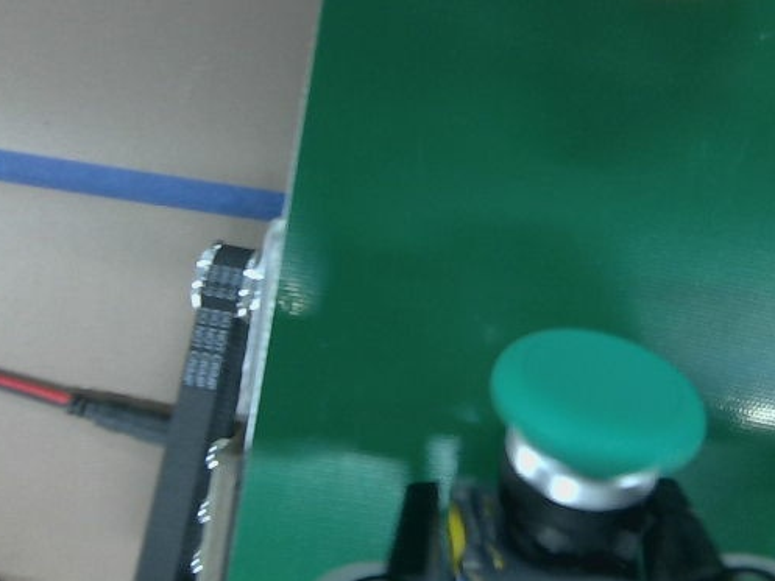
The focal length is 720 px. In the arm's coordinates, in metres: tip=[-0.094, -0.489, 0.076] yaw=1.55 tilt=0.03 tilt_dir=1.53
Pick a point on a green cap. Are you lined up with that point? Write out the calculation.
Green cap: pixel (599, 399)
Where the gripper would land: (539, 523)
Gap right in the image ≈ 0.010 m
Gap up in the image ≈ 0.032 m
Image right, in the arm's axes = (cos(yaw), sin(yaw)) = (cos(1.55), sin(1.55)) = (0.021, 1.000)
Image up, in the arm's axes = (-sin(yaw), cos(yaw)) = (-1.000, 0.021)
Move = gap right * image right + gap up * image up = 0.010 * (0.021, 1.000) + 0.032 * (-1.000, 0.021) = (-0.032, 0.011) m
Target = tip + move = (-0.094, -0.489) + (-0.032, 0.011) = (-0.126, -0.478) m
Length of the move = sqrt((-0.032)^2 + 0.011^2) = 0.034 m
Lined up (within 0.02 m)? 0.034 >= 0.02, so no
